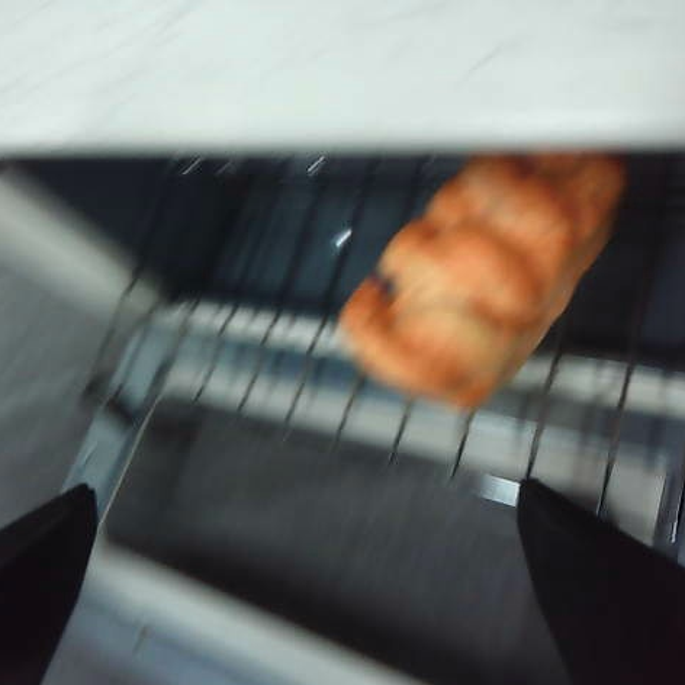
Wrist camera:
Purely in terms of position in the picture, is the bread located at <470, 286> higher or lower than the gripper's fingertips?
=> higher
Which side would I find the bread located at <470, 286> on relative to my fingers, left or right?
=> right
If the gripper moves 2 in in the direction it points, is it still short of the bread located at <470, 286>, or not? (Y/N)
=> Y
